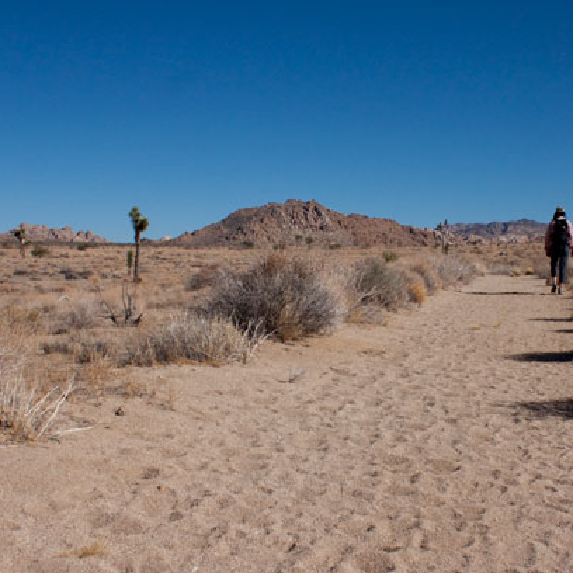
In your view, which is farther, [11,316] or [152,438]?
[11,316]

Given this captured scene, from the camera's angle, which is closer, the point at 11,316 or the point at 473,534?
the point at 473,534

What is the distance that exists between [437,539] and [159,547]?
163 centimetres

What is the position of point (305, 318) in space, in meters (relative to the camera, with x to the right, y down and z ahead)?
(0.31, 0.53, 10.52)

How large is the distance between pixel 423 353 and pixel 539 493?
238 inches

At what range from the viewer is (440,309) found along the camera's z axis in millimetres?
17427

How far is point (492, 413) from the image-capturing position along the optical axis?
663 centimetres

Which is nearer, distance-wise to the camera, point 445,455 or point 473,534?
point 473,534

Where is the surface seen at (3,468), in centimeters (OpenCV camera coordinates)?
(-201, 129, 437)

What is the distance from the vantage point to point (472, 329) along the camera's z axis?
13.3 m

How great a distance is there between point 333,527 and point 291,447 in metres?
1.60

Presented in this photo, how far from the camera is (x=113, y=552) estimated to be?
343 cm

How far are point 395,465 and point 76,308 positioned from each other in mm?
8595

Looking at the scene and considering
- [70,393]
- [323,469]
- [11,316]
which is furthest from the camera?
[11,316]

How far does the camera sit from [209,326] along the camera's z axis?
893 centimetres

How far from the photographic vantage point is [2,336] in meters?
5.85

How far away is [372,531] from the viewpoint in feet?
12.5

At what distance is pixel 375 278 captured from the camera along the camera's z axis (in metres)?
15.7

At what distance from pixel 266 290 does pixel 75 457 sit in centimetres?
585

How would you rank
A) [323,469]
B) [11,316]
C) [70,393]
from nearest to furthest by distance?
[323,469] → [70,393] → [11,316]

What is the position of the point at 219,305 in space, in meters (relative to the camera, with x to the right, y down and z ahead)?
(-1.11, 0.32, 10.44)

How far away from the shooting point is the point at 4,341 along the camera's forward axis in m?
5.90

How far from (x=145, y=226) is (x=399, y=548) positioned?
23.8 meters
